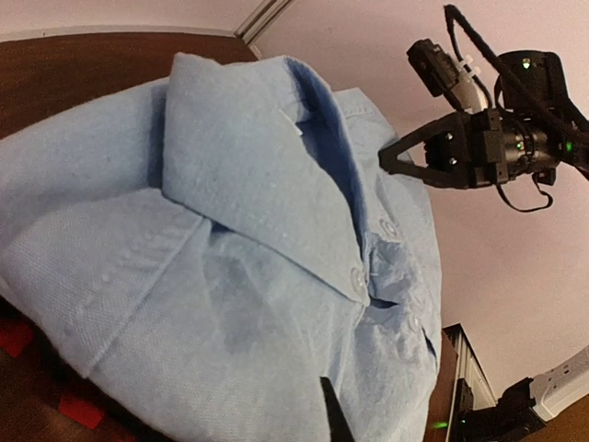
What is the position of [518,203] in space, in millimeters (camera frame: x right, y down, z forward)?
(354, -43, 421)

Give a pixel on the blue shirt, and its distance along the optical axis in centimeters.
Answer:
[230,277], 10.1 centimeters

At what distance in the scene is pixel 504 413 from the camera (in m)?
0.35

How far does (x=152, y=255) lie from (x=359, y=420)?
0.333 feet

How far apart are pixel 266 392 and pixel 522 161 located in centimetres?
28.4

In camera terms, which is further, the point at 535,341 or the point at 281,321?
the point at 535,341

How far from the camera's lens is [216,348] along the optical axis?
85 mm

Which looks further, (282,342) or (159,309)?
(282,342)

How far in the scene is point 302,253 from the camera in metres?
0.12

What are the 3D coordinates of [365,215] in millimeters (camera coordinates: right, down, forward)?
(35, -8, 167)

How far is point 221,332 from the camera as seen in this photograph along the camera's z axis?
0.09 meters

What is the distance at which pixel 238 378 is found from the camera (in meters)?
0.08

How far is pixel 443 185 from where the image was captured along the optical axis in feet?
0.80

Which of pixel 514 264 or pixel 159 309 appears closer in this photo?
pixel 159 309

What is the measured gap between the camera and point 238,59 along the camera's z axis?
1.321 ft

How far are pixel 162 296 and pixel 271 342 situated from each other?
3.9 cm

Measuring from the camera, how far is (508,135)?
0.23 metres

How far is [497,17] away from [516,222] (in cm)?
32.9
